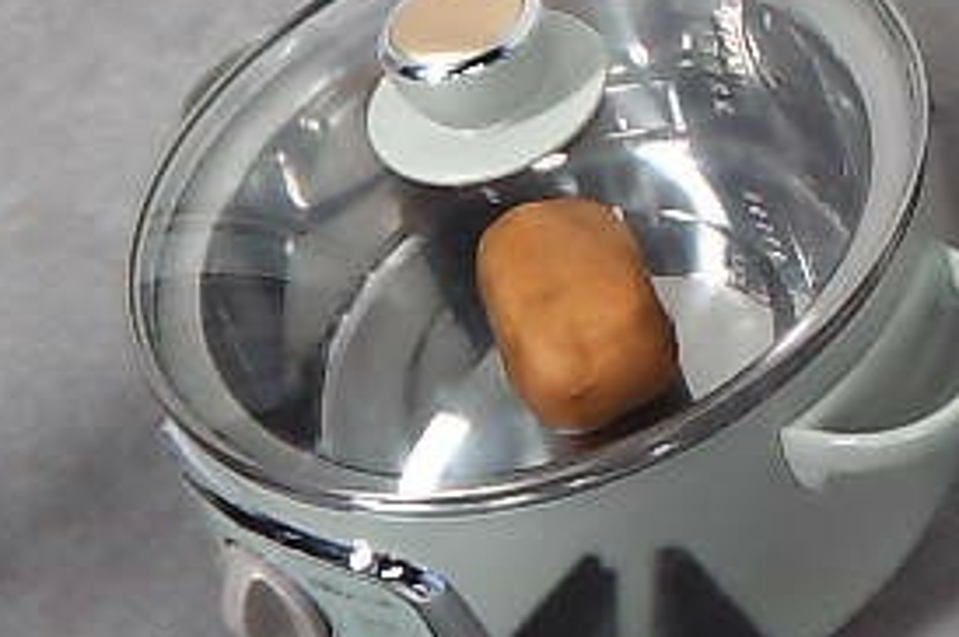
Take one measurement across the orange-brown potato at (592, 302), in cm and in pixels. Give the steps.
Real size ~ 5.0 cm
Opposite edges: (498, 343), (649, 278)
Size in the image = sqrt((649 - 498)**2 + (343 - 278)**2) = 164 px
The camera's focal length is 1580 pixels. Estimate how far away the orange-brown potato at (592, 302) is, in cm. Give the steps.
Distance = focal length * real size / size in the image = 1580 * 5.0 / 164 = 48.2 cm
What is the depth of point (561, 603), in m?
0.113
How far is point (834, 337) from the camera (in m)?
0.395
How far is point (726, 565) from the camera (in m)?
0.407
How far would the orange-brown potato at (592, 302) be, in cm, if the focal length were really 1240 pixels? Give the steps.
Distance = focal length * real size / size in the image = 1240 * 5.0 / 164 = 37.8 cm
